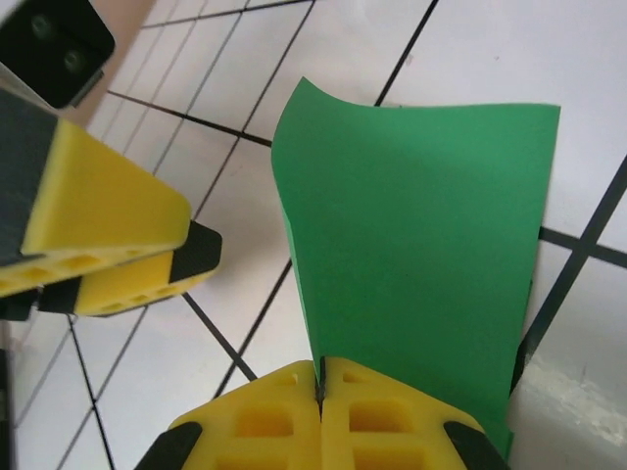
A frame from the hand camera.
The folded green paper at pixel <421, 246> and the point at <387, 421> are 0.07 m apart.
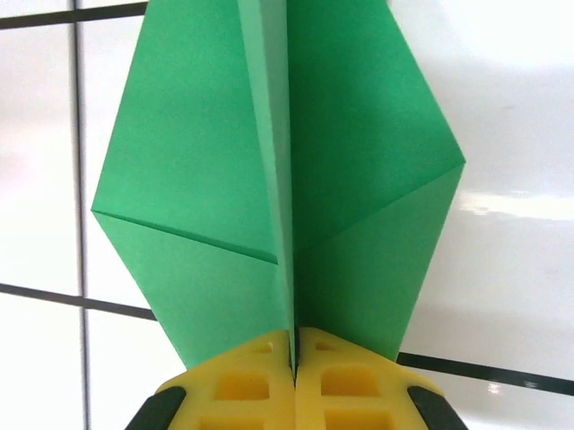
The point at <301, 180> and the paper at pixel <197, 179> are 0.03 m apart.
